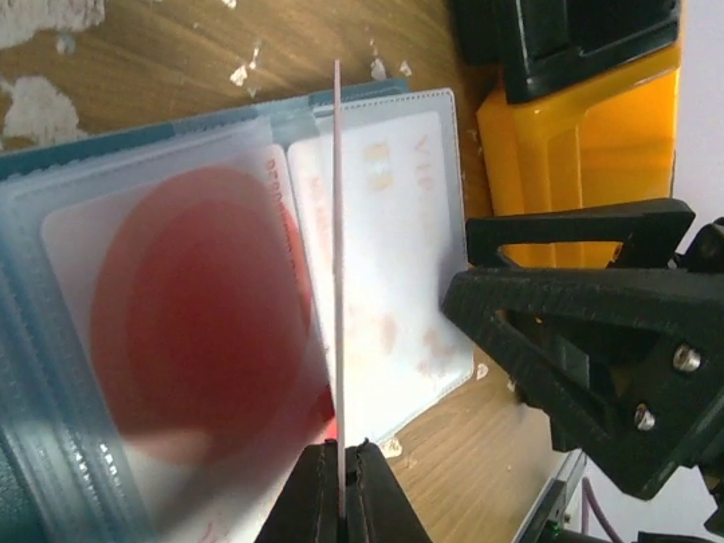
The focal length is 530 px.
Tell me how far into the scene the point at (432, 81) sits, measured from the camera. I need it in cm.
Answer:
20.5
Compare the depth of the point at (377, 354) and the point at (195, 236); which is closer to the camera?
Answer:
point at (195, 236)
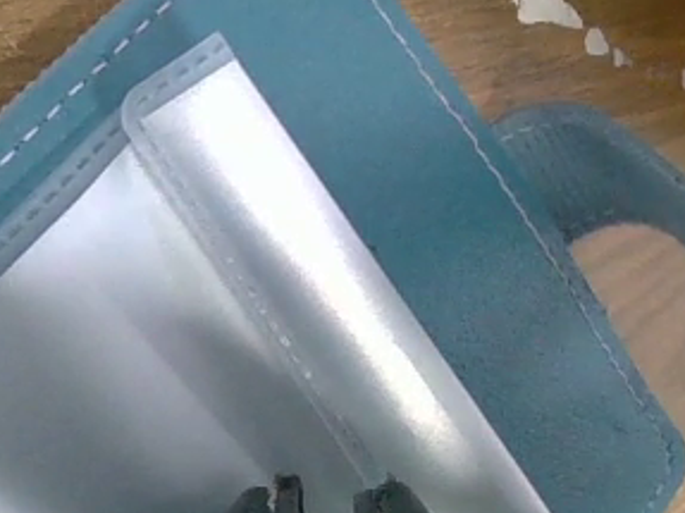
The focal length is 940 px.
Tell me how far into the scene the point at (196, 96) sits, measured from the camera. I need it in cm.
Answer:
8.4
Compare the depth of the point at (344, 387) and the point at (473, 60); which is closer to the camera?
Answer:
point at (344, 387)
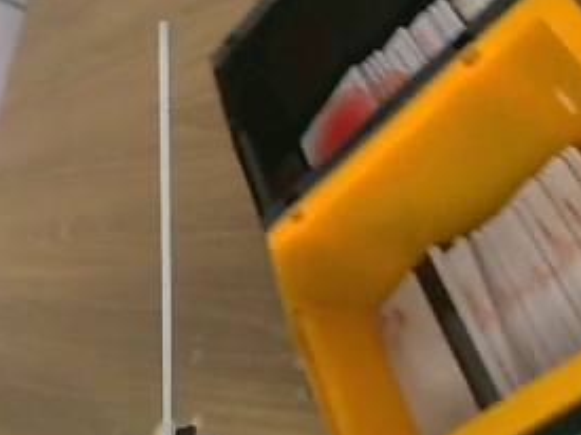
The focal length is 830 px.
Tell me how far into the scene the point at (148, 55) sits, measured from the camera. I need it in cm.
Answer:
63.2
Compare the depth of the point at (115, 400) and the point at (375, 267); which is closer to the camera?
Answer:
point at (375, 267)
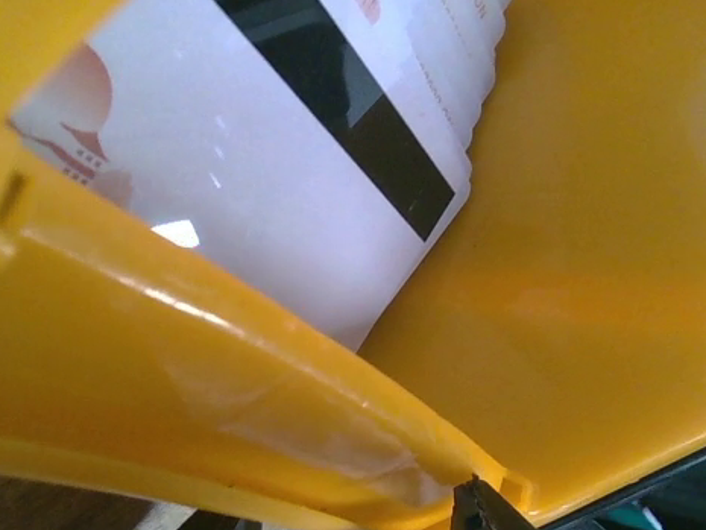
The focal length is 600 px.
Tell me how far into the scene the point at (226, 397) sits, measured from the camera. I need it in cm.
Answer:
6.0
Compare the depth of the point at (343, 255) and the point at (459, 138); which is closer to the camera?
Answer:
point at (343, 255)
